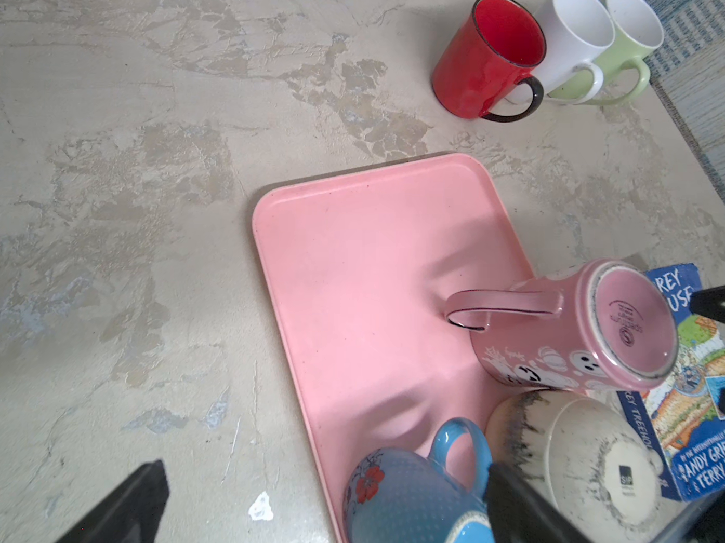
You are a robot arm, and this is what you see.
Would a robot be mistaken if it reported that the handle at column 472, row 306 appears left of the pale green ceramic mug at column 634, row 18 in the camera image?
no

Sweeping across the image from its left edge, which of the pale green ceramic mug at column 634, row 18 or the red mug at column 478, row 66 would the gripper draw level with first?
the red mug

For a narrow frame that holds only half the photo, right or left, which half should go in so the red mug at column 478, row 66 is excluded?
left

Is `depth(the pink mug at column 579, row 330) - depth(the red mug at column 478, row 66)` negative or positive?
negative

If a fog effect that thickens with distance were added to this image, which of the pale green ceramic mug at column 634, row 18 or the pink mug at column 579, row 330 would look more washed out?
the pale green ceramic mug

